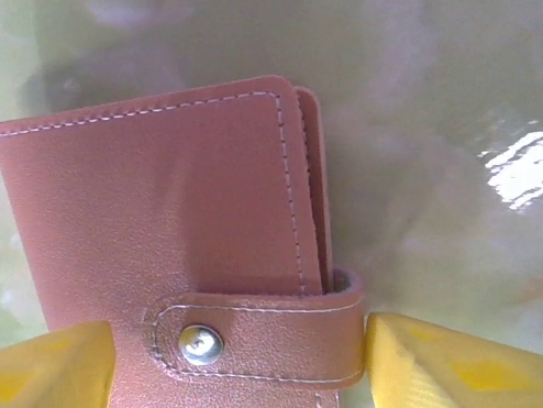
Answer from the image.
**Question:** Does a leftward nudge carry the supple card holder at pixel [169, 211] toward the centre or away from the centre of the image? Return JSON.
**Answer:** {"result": "away from the centre"}

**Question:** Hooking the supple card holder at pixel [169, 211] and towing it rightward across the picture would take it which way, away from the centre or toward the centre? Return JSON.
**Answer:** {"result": "toward the centre"}

